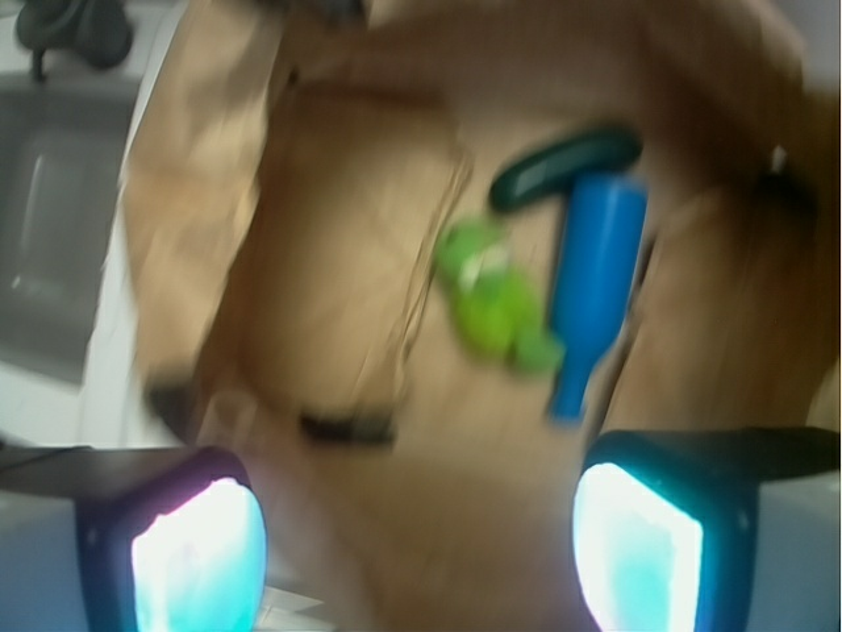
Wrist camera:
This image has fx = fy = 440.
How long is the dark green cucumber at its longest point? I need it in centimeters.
7.0
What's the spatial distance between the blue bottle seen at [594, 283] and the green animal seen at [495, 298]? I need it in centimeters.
4.4
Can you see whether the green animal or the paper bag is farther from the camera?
paper bag
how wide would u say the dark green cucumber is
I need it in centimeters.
2.3
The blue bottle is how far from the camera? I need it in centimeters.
18.4
